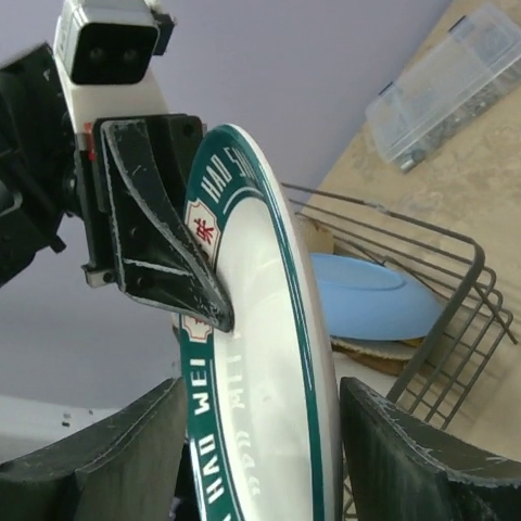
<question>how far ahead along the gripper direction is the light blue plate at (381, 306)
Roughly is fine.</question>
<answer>17 cm</answer>
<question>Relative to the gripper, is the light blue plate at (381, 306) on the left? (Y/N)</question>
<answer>N</answer>
